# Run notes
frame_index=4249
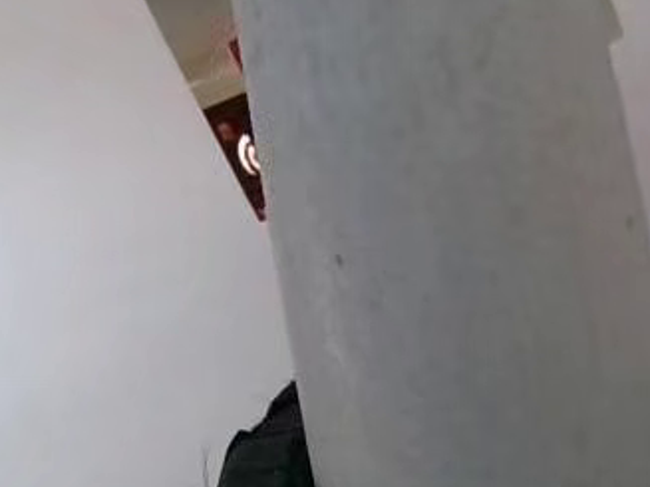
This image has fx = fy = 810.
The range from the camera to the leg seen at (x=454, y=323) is 62 mm.
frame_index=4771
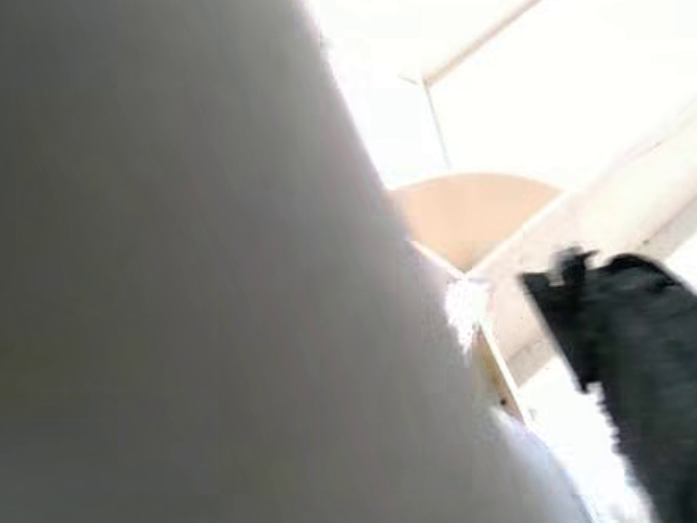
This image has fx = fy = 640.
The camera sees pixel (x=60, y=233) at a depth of 66 mm.
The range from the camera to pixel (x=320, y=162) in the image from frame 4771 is 84 mm.
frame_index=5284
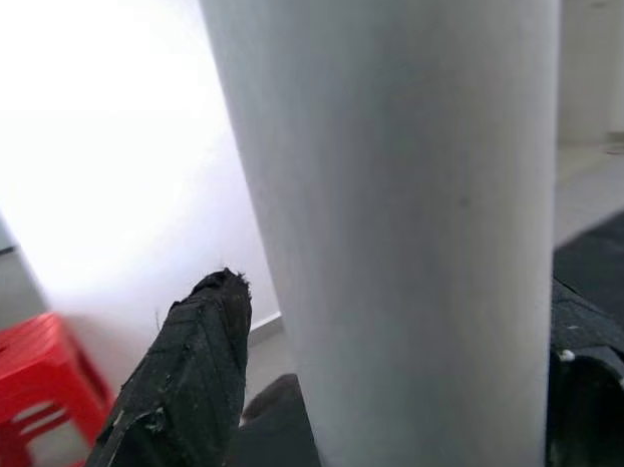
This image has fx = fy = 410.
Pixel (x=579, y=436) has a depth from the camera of 61 mm.
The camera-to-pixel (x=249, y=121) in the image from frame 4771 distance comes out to 77 mm.
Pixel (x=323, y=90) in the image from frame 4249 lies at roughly 66 mm from the camera.
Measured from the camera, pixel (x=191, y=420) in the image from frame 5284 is 66 mm away.
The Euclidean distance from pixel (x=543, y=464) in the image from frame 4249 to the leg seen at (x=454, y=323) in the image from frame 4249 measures 13 mm.
